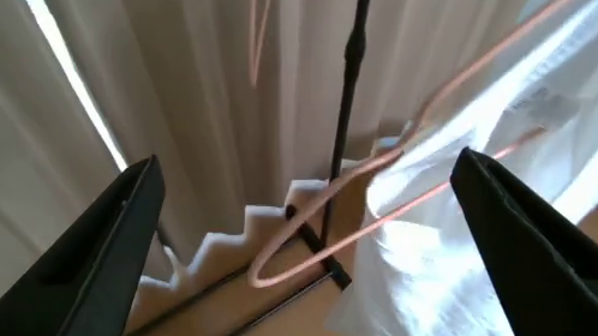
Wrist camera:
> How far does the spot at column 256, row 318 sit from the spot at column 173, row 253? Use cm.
31.2
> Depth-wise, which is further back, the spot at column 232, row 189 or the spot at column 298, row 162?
spot at column 298, row 162
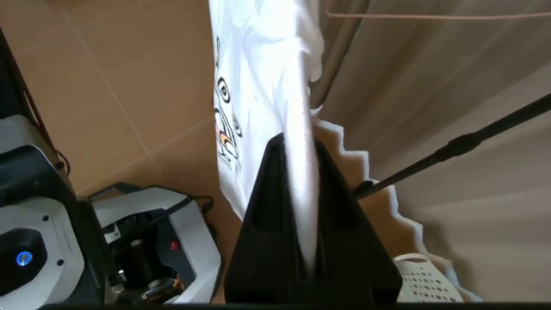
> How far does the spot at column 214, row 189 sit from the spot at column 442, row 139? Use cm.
87.6
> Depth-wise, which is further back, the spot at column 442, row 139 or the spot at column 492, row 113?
spot at column 442, row 139
